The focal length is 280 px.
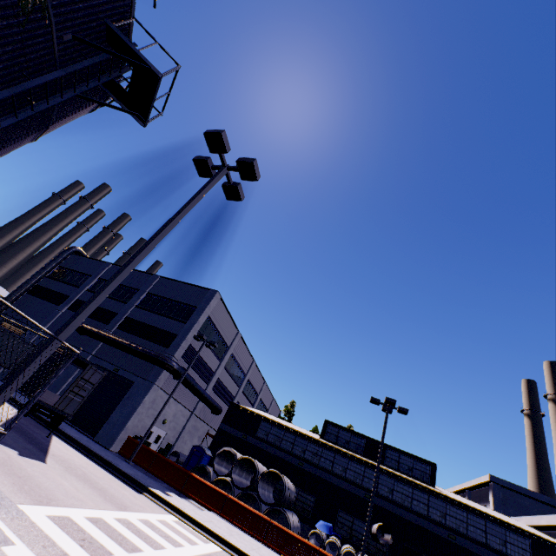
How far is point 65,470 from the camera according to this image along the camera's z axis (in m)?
11.1

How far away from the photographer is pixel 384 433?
18.0m

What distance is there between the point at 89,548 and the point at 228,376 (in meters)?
28.6

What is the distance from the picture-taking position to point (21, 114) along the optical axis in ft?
26.1

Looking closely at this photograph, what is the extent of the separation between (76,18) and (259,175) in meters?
6.42

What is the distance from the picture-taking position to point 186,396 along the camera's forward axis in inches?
1075

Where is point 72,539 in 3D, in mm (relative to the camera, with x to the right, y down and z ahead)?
(-4836, 6165, 6543)

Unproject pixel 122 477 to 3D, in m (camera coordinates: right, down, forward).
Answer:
(-8.18, 10.52, 14.66)

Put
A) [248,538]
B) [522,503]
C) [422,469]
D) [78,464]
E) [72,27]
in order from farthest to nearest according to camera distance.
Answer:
[522,503] → [422,469] → [248,538] → [78,464] → [72,27]

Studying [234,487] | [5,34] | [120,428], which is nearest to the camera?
[5,34]

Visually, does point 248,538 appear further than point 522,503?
No

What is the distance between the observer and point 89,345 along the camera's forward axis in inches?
1052

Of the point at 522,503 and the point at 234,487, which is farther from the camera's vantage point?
the point at 522,503

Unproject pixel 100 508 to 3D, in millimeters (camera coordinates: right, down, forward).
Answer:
(-5901, 7662, 9234)

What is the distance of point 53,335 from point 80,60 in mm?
8902

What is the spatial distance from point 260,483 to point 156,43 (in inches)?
970

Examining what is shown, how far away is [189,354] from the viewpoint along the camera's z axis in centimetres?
2648

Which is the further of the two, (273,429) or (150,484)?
(273,429)

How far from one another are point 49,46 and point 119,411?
901 inches

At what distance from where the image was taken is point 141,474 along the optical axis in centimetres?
1658

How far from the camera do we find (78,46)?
8.33 m

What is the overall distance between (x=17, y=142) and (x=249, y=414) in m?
27.9

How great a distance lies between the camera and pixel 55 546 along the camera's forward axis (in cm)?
596
